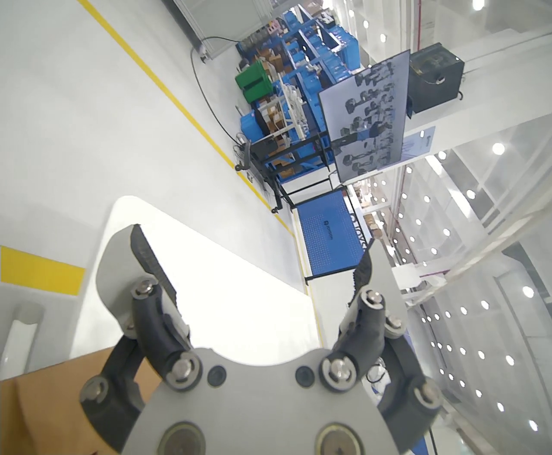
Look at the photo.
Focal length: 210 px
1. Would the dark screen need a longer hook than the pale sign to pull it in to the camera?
no
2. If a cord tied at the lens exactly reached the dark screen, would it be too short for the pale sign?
yes
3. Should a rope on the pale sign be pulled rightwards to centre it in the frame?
no
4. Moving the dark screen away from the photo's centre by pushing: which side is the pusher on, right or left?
left
